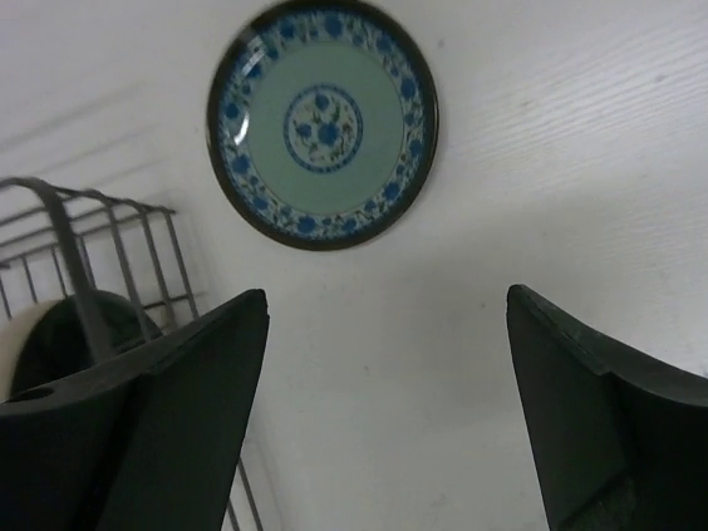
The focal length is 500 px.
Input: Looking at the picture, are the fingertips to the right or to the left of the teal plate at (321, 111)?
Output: right
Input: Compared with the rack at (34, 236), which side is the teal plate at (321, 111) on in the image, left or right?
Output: right
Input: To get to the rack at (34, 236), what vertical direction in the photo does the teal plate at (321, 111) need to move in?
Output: down
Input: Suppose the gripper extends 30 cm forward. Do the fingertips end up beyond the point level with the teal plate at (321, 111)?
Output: yes
